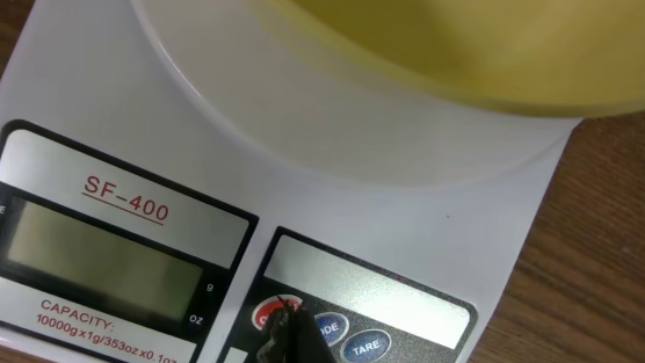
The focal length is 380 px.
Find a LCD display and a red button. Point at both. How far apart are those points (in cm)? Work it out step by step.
LCD display: pixel (57, 246), depth ≈ 10.0 cm
Red button: pixel (270, 304), depth ≈ 10.9 cm
Gap across the image ≈ 5.9 cm
Depth gap = 10.9 − 10.0 = 0.9 cm
Distance = √(gap across the image² + depth gap²) = √(5.9² + 0.9²) = 6.0 cm
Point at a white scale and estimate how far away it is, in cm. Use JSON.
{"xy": [165, 193], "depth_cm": 10.0}
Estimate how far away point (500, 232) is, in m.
0.113
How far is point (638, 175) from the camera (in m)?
0.146
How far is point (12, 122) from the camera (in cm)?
9.4
